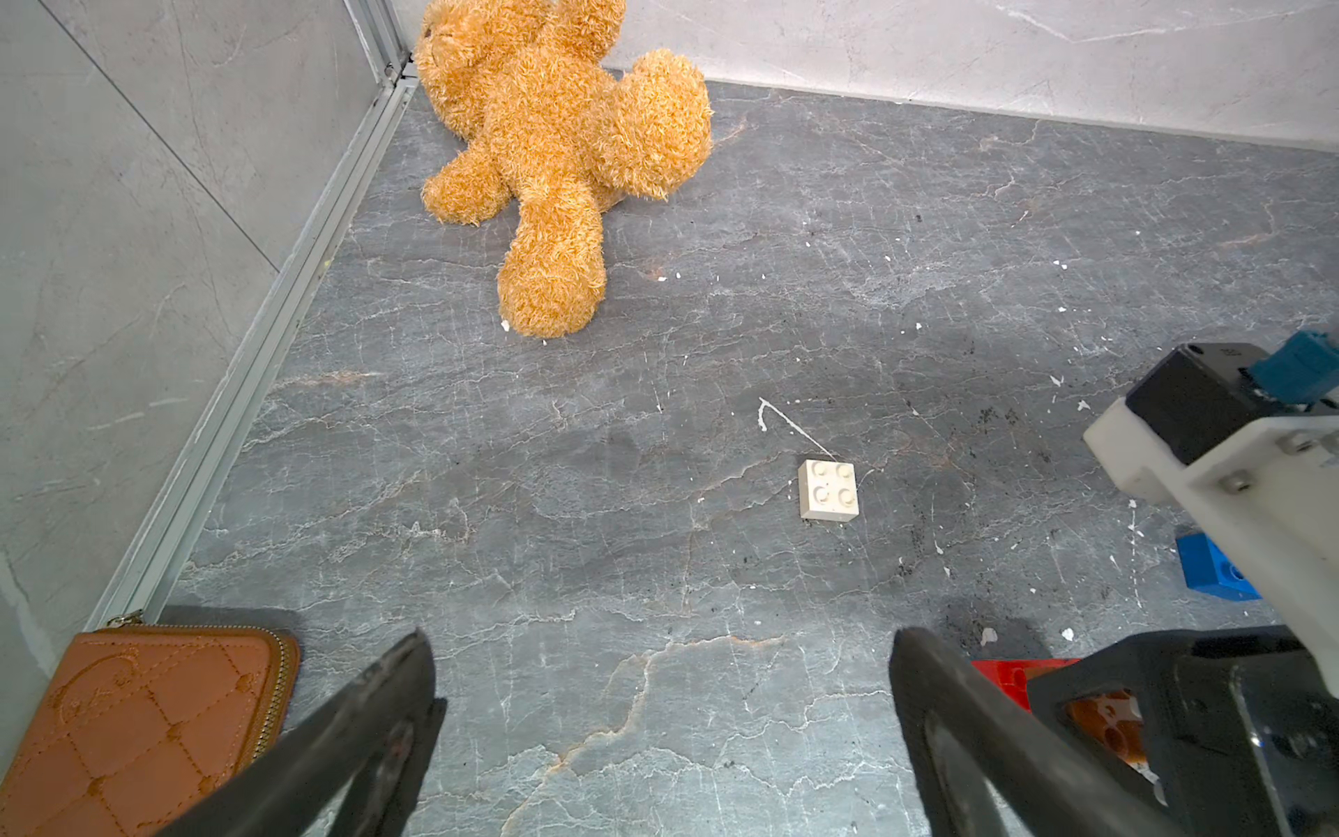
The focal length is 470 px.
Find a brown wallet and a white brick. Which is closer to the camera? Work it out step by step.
Brown wallet: at (138, 724), depth ≈ 21.4 cm
White brick: at (828, 490), depth ≈ 29.6 cm
Depths: 21.4 < 29.6
Answer: brown wallet
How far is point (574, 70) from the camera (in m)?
0.35
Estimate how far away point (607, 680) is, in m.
0.26
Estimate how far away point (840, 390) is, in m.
0.35
